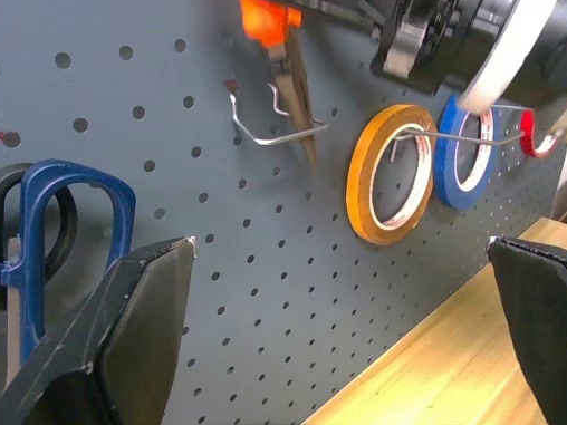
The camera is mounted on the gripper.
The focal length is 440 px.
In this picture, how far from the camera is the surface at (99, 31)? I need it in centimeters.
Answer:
Approximately 17.1 cm
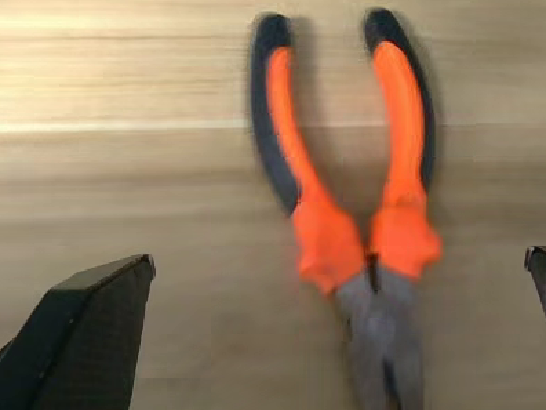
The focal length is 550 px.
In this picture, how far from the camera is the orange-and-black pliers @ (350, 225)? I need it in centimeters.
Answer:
Approximately 15.5 cm
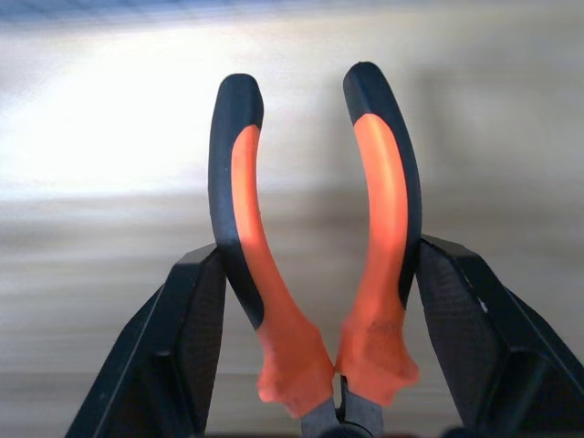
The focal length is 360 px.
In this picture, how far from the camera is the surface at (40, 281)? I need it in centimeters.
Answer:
Approximately 17.0 cm
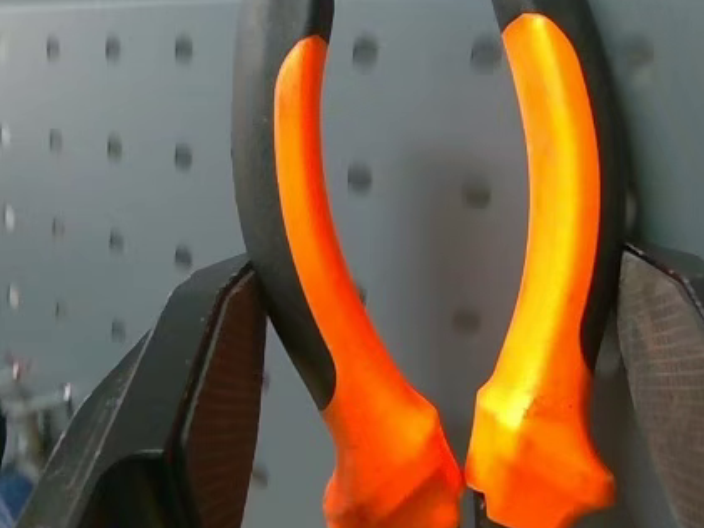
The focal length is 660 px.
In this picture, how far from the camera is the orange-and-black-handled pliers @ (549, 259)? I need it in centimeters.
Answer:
Approximately 8.7 cm
